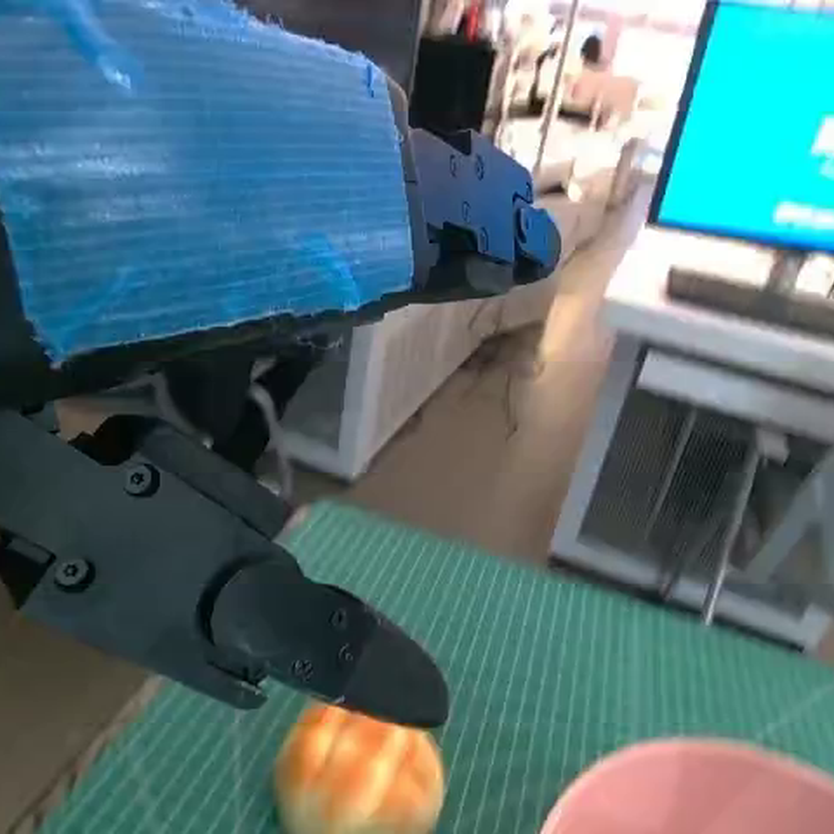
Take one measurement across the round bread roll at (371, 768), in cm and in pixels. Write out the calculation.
Actual size ≈ 7.6 cm
Endpoints: (277, 768), (442, 768)
Apparent size = 442 - 277 = 165 px
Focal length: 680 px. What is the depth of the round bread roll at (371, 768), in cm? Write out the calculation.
Depth = focal length · actual size / apparent size = 680 · 7.6 / 165 = 31.3 cm
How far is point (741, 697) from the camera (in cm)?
43.9
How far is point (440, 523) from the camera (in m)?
1.78
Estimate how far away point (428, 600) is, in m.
0.47
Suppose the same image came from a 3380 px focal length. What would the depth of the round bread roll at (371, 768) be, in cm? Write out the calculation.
Depth = focal length · actual size / apparent size = 3380 · 7.6 / 165 = 155.7 cm
